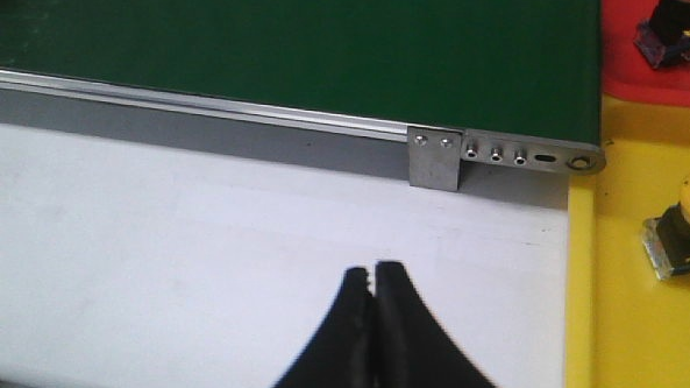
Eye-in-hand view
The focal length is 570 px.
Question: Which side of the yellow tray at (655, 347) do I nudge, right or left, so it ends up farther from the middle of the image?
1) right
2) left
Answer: 2)

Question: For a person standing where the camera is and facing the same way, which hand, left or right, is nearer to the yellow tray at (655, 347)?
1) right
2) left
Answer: 1)

